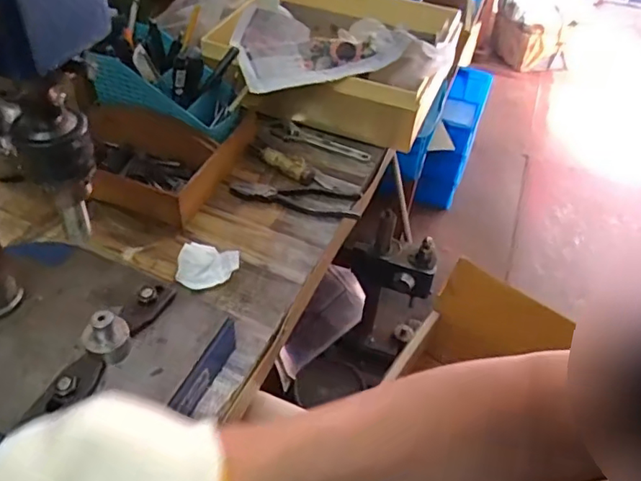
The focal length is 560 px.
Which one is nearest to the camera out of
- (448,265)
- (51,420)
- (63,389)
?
(51,420)

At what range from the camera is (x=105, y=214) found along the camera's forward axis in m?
0.641

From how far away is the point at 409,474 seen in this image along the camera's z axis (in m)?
0.380

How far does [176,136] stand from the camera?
671mm

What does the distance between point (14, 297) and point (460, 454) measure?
380 millimetres

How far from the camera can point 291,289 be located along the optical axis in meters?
0.584

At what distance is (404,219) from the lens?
1143 millimetres

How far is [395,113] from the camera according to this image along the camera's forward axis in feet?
2.332

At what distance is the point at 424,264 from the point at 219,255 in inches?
23.86

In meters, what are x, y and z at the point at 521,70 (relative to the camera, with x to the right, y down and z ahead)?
(0.930, -0.793, 2.581)

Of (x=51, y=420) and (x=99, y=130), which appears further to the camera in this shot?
(x=99, y=130)

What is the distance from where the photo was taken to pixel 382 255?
1156 millimetres

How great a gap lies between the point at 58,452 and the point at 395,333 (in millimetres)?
1056

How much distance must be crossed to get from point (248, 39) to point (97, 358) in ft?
1.547

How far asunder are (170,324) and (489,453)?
26.7 centimetres

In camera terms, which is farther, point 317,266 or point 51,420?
point 317,266

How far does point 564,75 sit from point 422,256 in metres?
1.730

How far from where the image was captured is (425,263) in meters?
1.105

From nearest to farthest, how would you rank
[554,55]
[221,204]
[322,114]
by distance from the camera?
1. [221,204]
2. [322,114]
3. [554,55]

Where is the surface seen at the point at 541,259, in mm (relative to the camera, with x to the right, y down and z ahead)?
(656, 54, 1694)

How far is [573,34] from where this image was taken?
2401 mm

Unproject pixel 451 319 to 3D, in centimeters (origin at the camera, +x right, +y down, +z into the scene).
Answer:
(20.8, 12.4, 90.7)

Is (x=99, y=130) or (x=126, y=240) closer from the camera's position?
(x=126, y=240)
